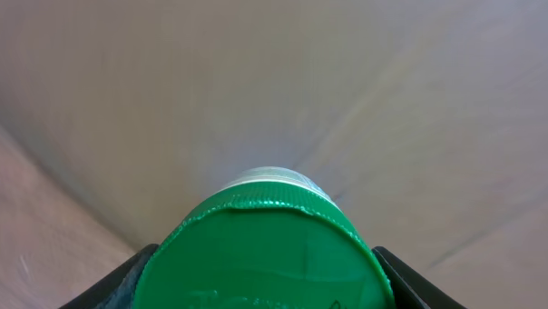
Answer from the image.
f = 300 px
Would you say point column 190, row 282 sits under 0.1 m away from the camera? Answer yes or no. Yes
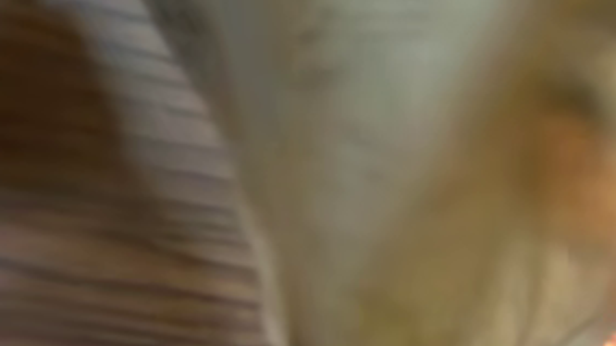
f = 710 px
Would you say point column 96, row 27 sits under 0.4 m away from the camera? Answer yes or no. Yes
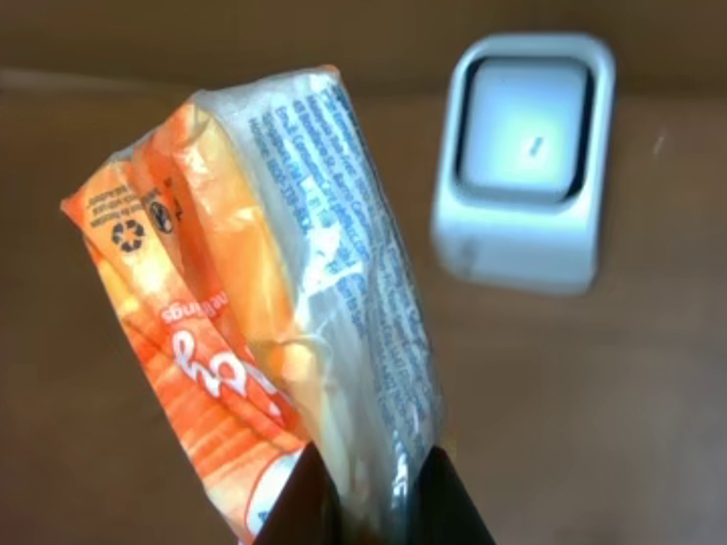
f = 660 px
Would you say point column 59, row 364 sits under 1 m away from the camera? Answer yes or no. Yes
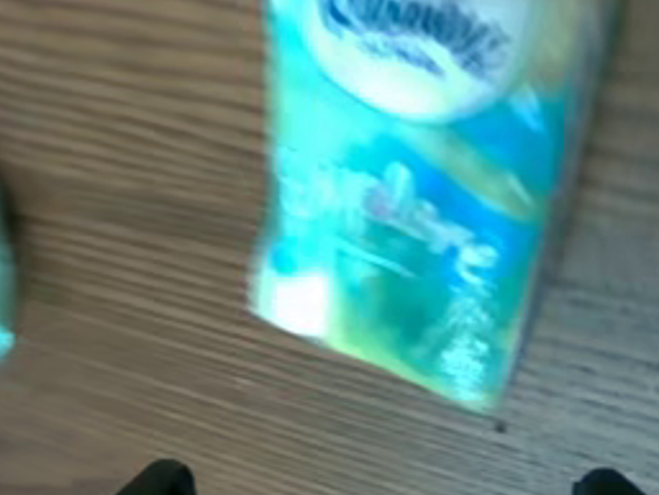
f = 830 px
Would you say point column 196, row 270 sits under 0.1 m away from the camera? Answer yes or no. No
